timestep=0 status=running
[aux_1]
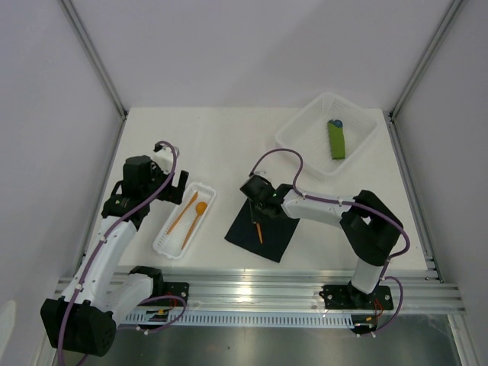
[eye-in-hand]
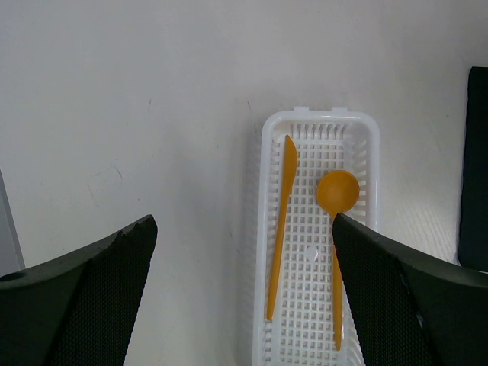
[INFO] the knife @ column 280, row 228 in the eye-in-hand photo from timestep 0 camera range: 304 mm.
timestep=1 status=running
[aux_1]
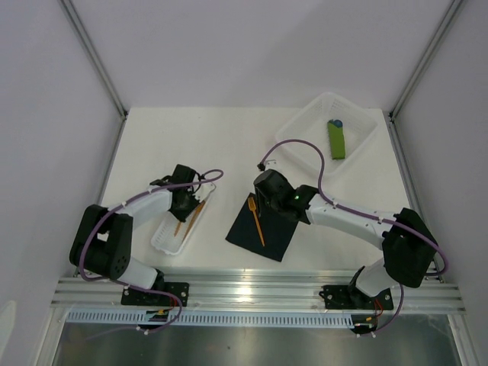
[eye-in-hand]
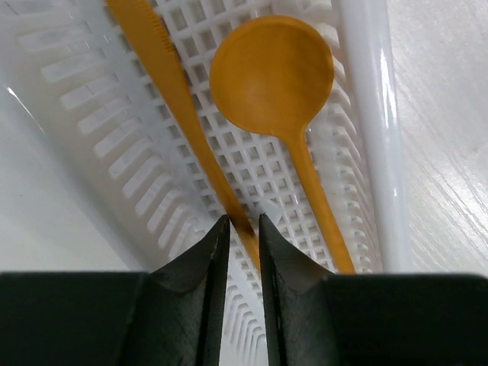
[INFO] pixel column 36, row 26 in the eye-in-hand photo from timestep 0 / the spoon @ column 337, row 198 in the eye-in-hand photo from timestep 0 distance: 418 mm.
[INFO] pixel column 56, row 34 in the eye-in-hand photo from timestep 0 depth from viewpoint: 364 mm.
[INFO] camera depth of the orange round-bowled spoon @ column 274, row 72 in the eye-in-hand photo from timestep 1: 101 mm.
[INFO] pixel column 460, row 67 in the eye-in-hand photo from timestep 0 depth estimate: 297 mm.
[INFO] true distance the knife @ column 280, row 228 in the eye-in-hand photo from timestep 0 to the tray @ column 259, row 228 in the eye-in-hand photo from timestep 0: 38 mm.
